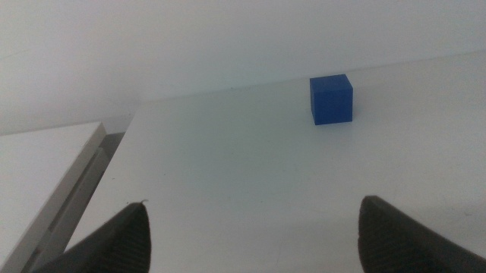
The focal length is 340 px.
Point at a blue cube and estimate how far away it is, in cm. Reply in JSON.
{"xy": [331, 88], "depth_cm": 44.3}
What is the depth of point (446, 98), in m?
0.483
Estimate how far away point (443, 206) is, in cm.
32.3
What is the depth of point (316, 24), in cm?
57.0
